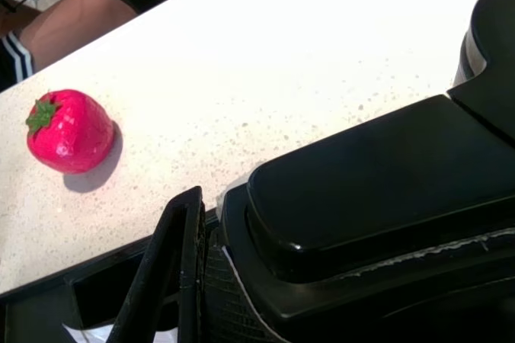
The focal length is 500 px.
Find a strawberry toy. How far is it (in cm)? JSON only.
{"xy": [70, 132], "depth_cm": 42.7}
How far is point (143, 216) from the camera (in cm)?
42.7
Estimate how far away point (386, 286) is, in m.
0.083
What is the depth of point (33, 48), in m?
0.997
